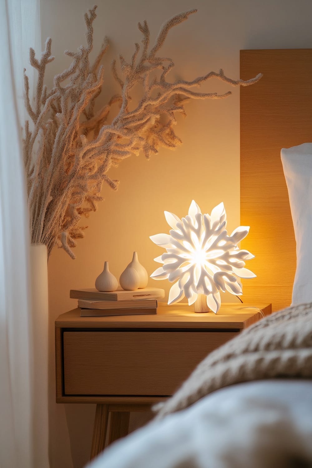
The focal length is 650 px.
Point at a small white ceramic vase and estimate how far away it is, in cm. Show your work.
Location: (134, 275)
Opposite edges: (130, 290), (137, 252)
Size in pixels = √((137 - 130)² + (290 - 252)²) = 39 px
Actual size ≈ 9.7 cm
Depth = focal length × actual size / size in pixels = 650 × 9.7 / 39 = 161.7 cm
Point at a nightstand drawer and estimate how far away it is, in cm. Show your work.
Location: (133, 360)
Opposite edges: (64, 368), (237, 333)
Size in pixels = √((237 - 64)² + (368 - 333)²) = 177 px
Actual size ≈ 41.1 cm
Depth = focal length × actual size / size in pixels = 650 × 41.1 / 177 = 150.9 cm
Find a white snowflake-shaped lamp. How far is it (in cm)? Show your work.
Location: (202, 258)
Opposite edges: (192, 201), (215, 313)
Size in pixels = √((215 - 192)² + (313 - 201)²) = 114 px
Actual size ≈ 27.9 cm
Depth = focal length × actual size / size in pixels = 650 × 27.9 / 114 = 159.1 cm
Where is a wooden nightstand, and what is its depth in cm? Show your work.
Location: (137, 358)
Opposite edges: (57, 390), (270, 305)
Size in pixels = √((270 - 57)² + (390 - 305)²) = 229 px
Actual size ≈ 53.7 cm
Depth = focal length × actual size / size in pixels = 650 × 53.7 / 229 = 152.4 cm
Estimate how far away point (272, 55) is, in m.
1.82
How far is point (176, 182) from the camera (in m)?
1.87
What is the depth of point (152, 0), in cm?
185.9
